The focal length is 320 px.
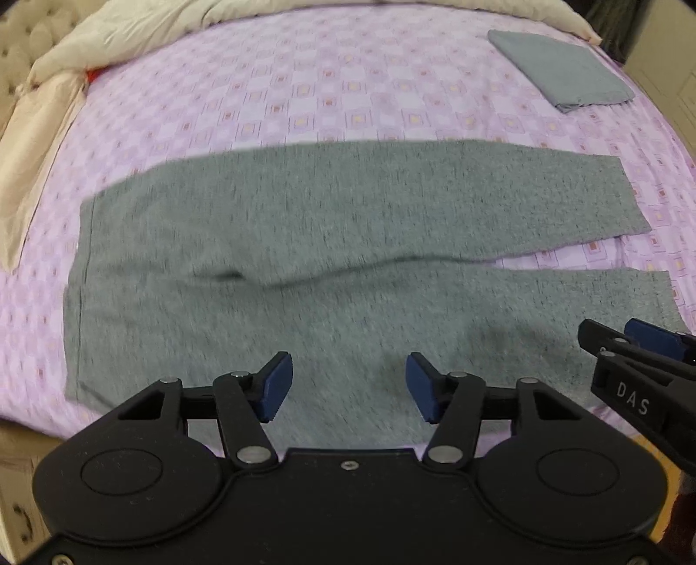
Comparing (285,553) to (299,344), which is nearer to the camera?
(285,553)

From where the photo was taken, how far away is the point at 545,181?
34.2cm

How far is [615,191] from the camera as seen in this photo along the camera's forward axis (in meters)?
0.330

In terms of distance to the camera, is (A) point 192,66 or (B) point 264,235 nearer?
(B) point 264,235

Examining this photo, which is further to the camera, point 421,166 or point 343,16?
point 343,16

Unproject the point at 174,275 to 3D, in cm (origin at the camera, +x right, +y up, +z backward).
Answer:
(-19.2, 1.4, -31.1)

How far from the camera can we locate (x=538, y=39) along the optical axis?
0.457 meters

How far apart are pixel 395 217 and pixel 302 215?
0.099m

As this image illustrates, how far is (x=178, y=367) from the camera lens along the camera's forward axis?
296 millimetres

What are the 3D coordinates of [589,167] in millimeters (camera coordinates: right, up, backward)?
(334, 172, -347)

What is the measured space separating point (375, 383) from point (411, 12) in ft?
2.482

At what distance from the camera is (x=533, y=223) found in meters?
0.320

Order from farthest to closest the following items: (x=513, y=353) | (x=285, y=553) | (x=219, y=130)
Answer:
1. (x=219, y=130)
2. (x=513, y=353)
3. (x=285, y=553)

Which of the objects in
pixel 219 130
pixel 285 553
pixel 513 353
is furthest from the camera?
pixel 219 130

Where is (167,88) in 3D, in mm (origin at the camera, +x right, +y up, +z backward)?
(-374, 401, -480)

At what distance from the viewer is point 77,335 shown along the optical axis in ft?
0.996

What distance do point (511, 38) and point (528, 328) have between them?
1.947 ft

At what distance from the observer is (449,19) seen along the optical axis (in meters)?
0.510

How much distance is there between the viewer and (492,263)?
1.033 feet

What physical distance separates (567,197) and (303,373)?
1.216 ft

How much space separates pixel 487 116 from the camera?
0.385 metres

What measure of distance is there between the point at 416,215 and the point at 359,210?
0.197 feet

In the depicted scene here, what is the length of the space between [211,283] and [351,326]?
146mm
